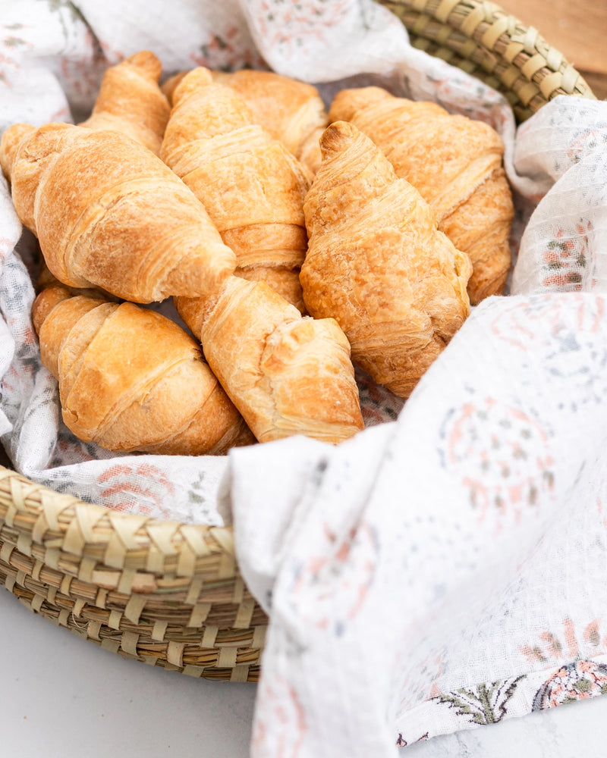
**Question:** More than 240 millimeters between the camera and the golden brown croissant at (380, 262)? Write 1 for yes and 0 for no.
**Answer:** 1

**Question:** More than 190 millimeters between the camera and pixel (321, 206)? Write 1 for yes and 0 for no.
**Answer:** 1

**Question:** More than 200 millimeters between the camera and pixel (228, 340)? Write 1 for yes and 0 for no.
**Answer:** 1

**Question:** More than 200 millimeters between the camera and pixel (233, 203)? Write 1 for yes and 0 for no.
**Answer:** 1

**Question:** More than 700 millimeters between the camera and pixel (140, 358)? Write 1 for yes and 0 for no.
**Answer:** 0

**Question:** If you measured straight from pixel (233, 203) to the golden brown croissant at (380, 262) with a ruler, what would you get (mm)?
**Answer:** 68 millimeters

